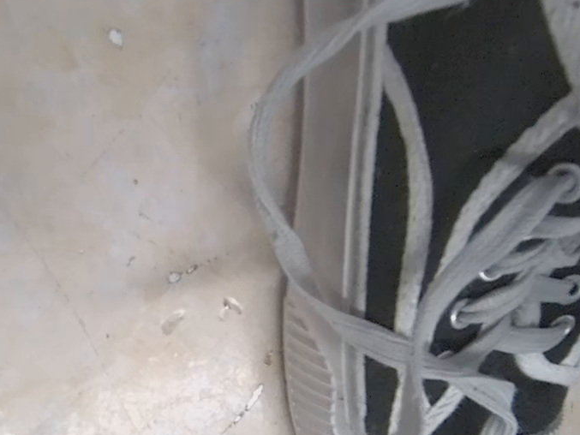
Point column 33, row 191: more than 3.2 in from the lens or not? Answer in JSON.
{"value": true}
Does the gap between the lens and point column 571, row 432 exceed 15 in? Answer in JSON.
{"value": false}
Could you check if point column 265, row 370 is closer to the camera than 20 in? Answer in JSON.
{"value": true}
